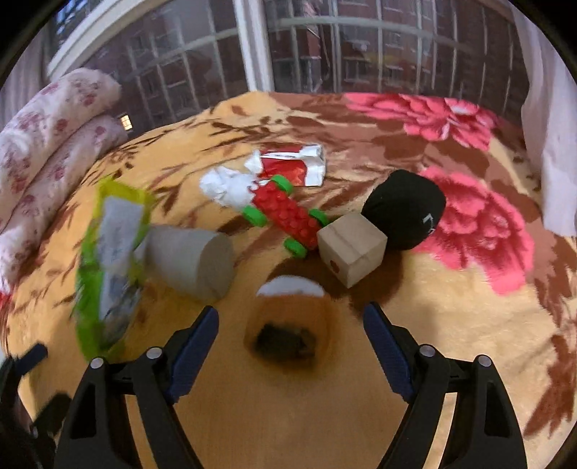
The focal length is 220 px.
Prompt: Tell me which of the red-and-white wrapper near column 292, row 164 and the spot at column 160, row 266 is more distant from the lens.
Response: red-and-white wrapper near column 292, row 164

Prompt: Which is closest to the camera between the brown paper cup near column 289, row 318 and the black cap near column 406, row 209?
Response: brown paper cup

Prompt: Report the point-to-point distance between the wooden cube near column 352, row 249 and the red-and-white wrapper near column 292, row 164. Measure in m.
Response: 0.116

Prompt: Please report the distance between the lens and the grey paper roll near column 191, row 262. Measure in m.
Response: 0.127

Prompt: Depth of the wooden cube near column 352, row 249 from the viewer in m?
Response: 0.138

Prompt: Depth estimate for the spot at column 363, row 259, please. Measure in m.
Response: 0.138

